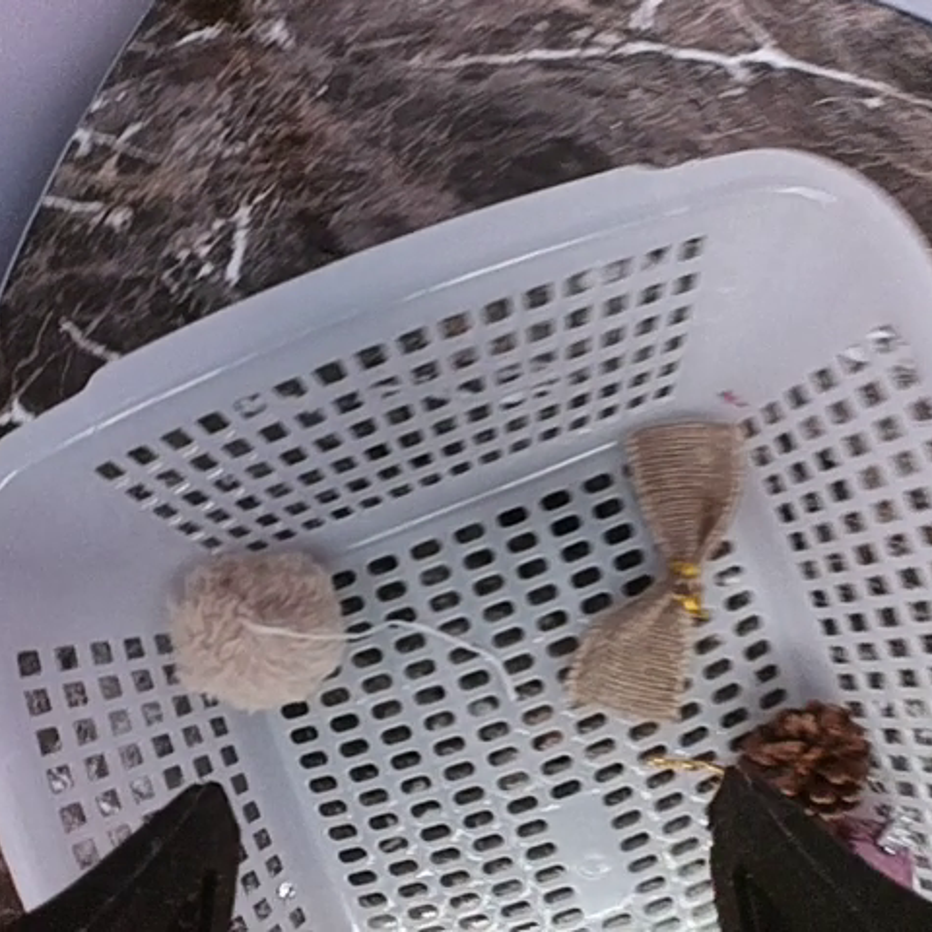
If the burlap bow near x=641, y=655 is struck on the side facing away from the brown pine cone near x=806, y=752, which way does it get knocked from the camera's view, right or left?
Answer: Right
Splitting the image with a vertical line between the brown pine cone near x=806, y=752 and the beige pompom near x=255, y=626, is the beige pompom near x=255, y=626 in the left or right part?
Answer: Left
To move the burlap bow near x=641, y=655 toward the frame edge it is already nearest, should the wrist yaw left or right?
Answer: Left
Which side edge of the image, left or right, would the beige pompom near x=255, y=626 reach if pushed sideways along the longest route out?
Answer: Right
